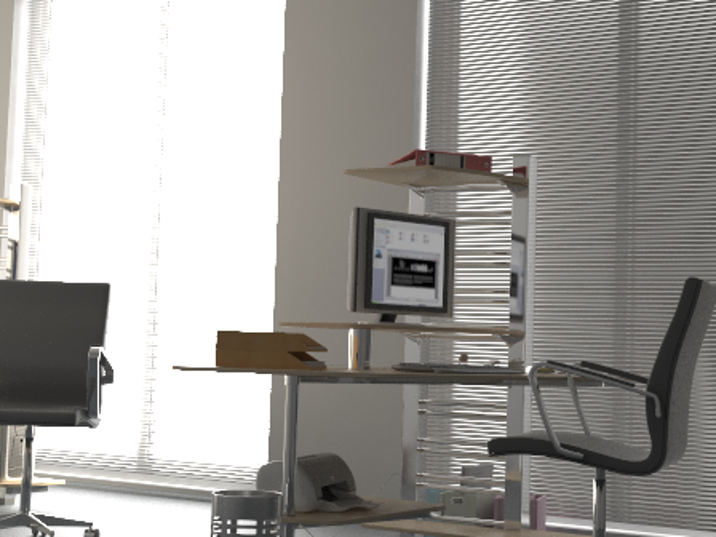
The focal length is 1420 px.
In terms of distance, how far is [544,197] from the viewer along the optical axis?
6.42m

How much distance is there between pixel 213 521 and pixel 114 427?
12.9 ft

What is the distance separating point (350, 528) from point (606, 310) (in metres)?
1.50

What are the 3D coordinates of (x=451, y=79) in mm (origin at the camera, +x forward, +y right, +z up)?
(6734, 447, 904)

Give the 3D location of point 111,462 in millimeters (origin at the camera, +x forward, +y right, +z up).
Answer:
(7788, -1343, -1056)

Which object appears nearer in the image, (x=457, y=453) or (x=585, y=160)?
(x=457, y=453)

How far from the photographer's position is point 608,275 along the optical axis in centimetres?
621

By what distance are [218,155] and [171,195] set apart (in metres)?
0.38

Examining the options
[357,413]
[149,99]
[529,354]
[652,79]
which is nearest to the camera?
[529,354]

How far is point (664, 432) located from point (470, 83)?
2851 mm

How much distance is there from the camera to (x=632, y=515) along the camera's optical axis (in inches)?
240

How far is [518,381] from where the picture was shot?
4.91 meters

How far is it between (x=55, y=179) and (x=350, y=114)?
7.34 feet

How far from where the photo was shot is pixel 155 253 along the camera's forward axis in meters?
7.71

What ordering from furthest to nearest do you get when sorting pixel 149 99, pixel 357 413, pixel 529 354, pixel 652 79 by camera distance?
pixel 149 99, pixel 357 413, pixel 652 79, pixel 529 354

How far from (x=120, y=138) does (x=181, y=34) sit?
740 mm

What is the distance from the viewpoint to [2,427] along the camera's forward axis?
6615 millimetres

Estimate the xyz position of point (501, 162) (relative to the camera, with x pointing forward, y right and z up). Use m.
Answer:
(6.56, 0.67, 0.49)

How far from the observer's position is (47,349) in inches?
230

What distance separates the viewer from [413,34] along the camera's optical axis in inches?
267

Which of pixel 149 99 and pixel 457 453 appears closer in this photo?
pixel 457 453

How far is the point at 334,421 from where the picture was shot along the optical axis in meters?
6.90

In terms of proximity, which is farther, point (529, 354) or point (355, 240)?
point (529, 354)
